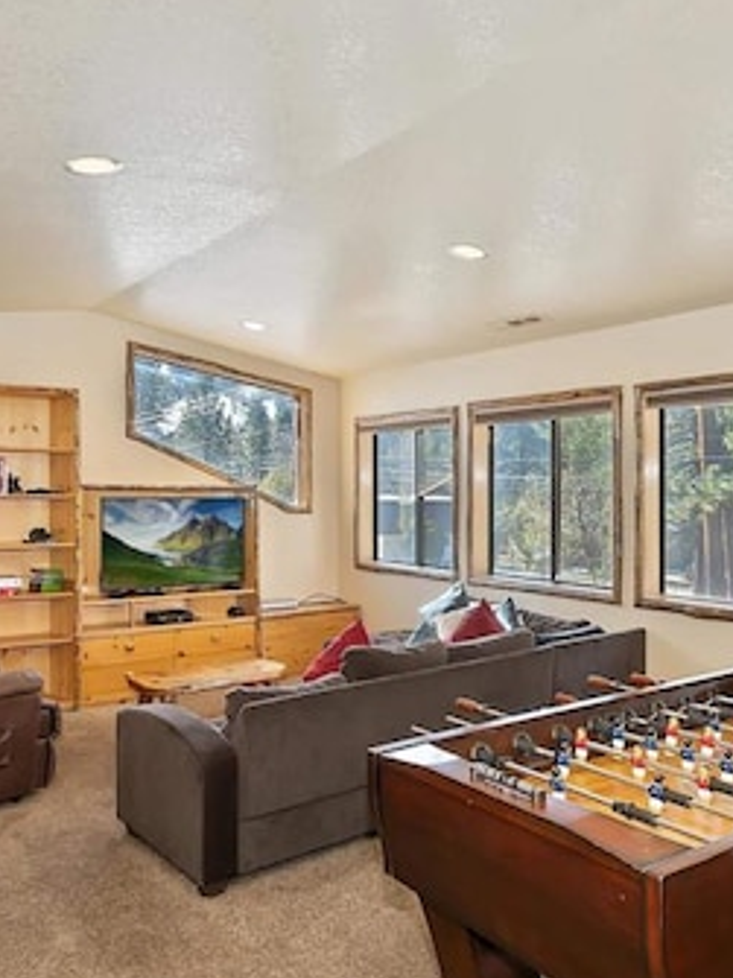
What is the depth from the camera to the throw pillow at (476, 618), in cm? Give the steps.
Opposite edges: (446, 639), (504, 624)
Actual size parallel to the image plane ~ 31.7 cm
Apparent size = sqrt((504 - 446)**2 + (639 - 624)**2) = 60 px
Focal length ~ 880 px
Depth = focal length * actual size / apparent size = 880 * 31.7 / 60 = 464.9 cm
